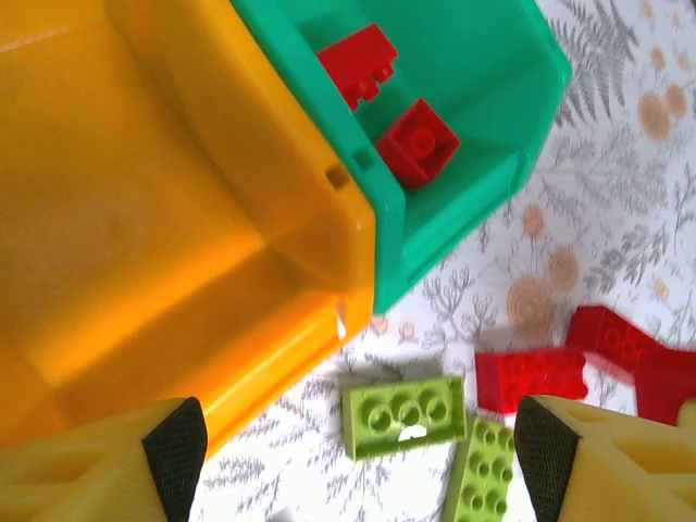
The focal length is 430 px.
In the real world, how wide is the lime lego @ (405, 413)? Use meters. 0.032 meters or so.
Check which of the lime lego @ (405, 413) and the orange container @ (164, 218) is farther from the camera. It's the lime lego.
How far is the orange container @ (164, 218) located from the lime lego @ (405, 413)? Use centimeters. Roughly 14.3 centimeters.
